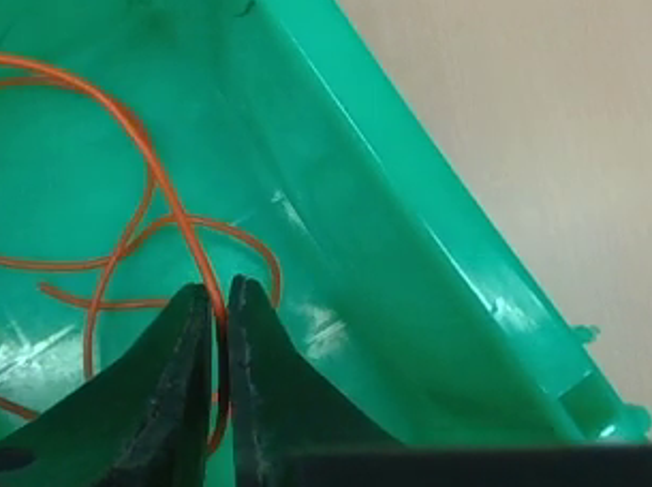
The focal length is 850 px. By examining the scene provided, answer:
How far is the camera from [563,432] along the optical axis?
0.405 ft

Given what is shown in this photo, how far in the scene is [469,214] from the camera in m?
0.124

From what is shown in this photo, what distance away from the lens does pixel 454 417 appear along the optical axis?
0.582ft

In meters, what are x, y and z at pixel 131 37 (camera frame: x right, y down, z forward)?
(-0.046, -0.049, 0.196)

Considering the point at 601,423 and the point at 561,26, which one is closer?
the point at 601,423

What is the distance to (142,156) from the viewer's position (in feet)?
0.631

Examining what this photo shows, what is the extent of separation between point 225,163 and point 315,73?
7.4cm

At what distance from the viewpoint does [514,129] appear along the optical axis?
0.685 ft

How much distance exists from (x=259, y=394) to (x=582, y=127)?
143 mm

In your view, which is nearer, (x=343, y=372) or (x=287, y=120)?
(x=287, y=120)

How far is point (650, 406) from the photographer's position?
0.667 feet

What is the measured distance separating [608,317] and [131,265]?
11.2cm

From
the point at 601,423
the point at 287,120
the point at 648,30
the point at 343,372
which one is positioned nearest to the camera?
the point at 601,423

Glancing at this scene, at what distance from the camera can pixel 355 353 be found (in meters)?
0.195

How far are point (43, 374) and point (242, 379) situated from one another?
102 mm

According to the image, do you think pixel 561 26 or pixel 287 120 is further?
pixel 561 26

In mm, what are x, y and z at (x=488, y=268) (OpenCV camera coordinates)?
(23, 3, 123)

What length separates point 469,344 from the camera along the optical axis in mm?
138

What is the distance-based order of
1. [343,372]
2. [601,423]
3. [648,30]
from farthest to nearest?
1. [648,30]
2. [343,372]
3. [601,423]

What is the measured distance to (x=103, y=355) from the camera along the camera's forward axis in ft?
0.619

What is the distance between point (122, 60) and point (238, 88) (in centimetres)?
3.7

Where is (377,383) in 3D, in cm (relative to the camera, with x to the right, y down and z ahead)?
(1.1, 3.1, 19.4)

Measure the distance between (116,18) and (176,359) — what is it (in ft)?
0.365
